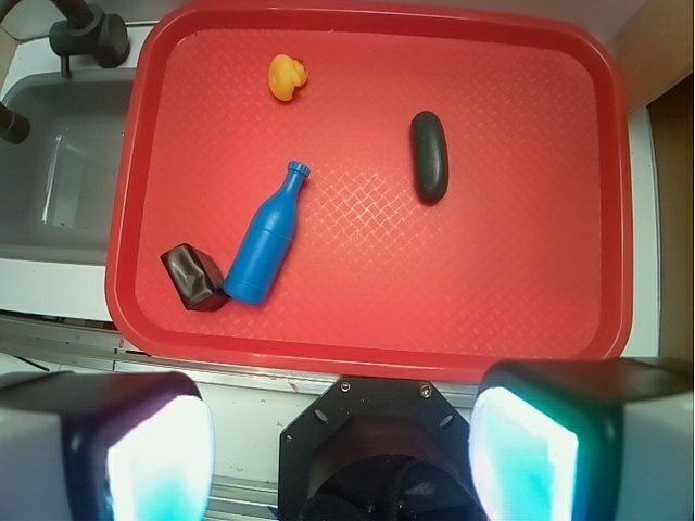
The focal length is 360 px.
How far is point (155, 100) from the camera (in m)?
0.320
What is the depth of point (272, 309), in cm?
30.1
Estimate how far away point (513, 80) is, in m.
0.315
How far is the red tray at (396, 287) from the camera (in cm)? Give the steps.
Actual size ≈ 43.9 cm
Edges: (121, 170), (630, 209)
Apparent size = √((630 - 121)² + (209 - 170)²) = 510 px
Depth = focal length × actual size / apparent size = 360 × 43.9 / 510 = 31.0 cm
